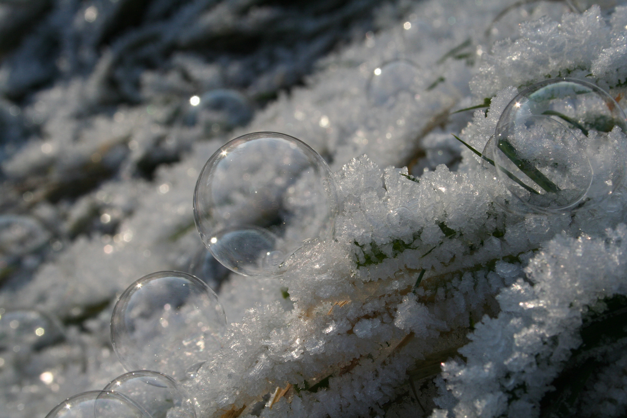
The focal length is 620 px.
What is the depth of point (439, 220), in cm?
11.9
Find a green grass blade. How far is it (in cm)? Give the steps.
Pixel: (499, 167)
Endpoints: (451, 134), (539, 194)
Span in the image = sqrt((539 - 451)^2 + (194 - 134)^2) = 107 px
Actual span: about 2.0 cm
Distance = focal length * actual span / span in the image = 620 * 2.0 / 107 = 11.6 cm
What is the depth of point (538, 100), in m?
0.12
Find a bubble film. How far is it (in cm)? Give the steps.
Pixel: (262, 202)
Endpoints: (210, 250), (316, 153)
Span in the image = sqrt((316 - 210)^2 + (250 - 153)^2) = 144 px
Actual span: about 3.3 cm
Distance = focal length * actual span / span in the image = 620 * 3.3 / 144 = 14.2 cm
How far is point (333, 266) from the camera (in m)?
0.12
